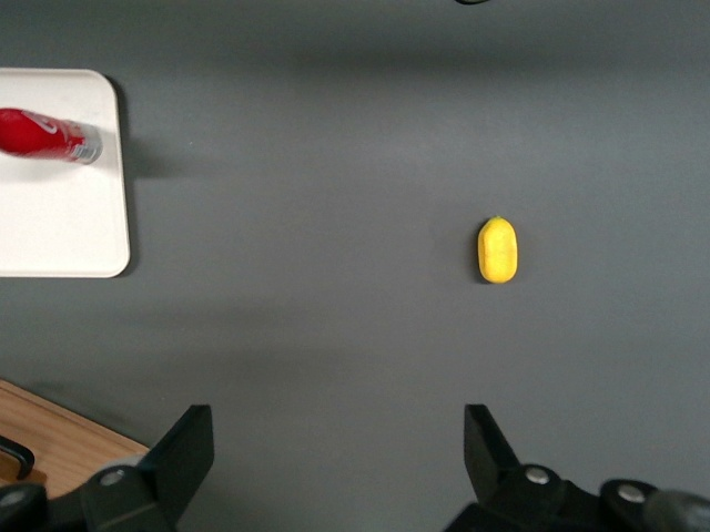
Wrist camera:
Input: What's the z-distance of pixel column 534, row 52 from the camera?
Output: Depth: 54 cm.
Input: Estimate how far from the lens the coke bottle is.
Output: Looks like 46 cm.
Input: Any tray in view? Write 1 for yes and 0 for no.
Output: 1
